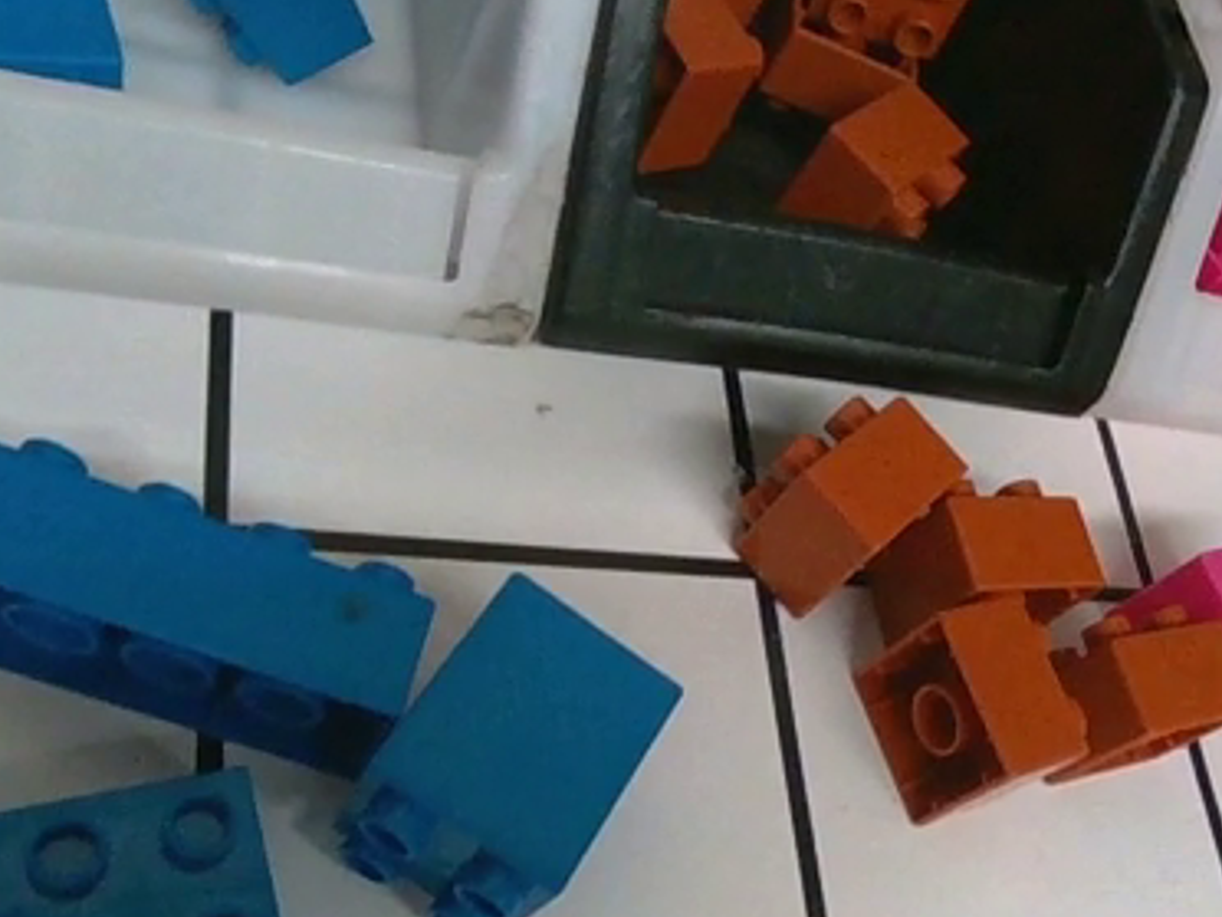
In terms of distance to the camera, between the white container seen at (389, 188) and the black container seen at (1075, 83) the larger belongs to the black container.
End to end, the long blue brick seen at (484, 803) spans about 46 millimetres.
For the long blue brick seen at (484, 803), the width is 31 millimetres.
